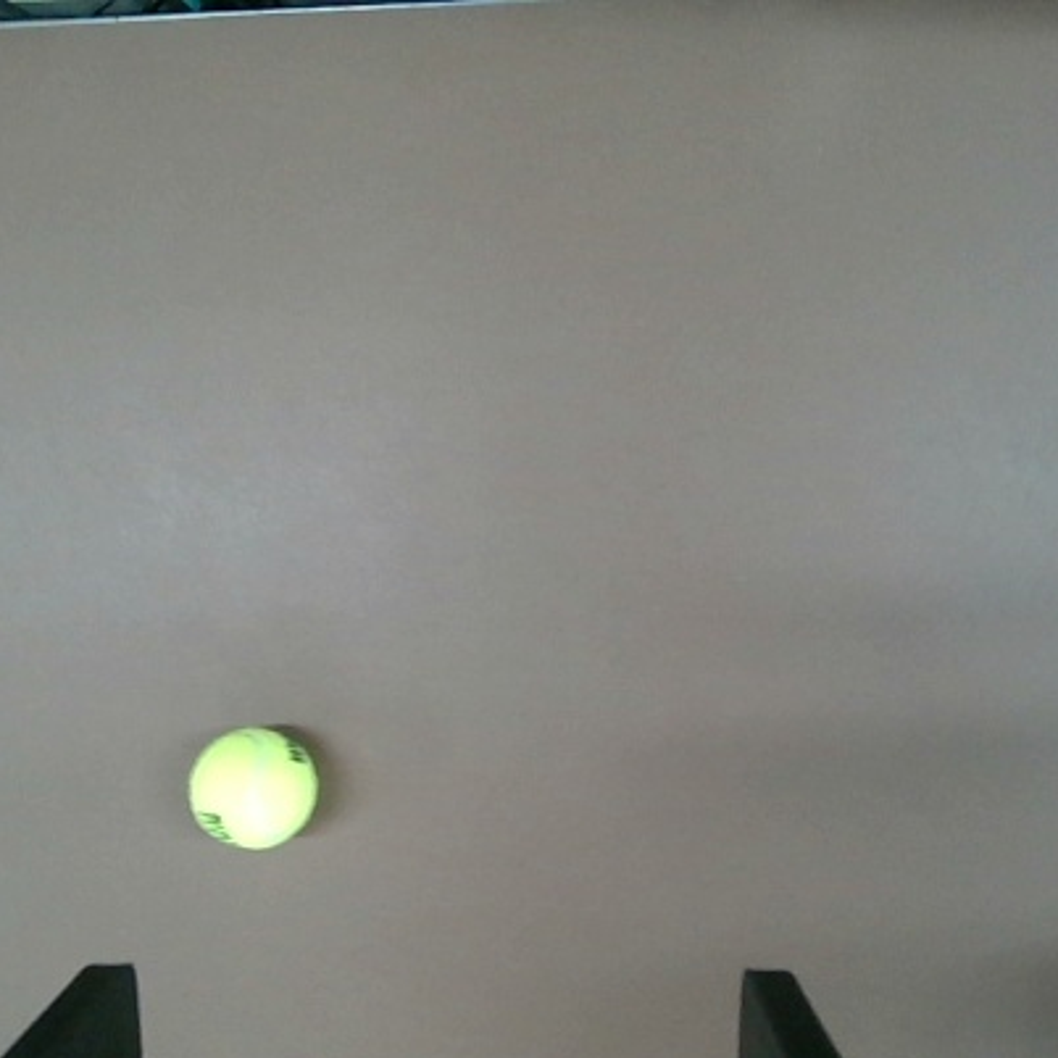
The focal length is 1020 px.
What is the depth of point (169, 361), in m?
0.590
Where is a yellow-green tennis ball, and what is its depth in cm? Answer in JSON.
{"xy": [251, 777], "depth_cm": 55.6}
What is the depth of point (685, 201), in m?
0.571
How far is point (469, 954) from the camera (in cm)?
61.6
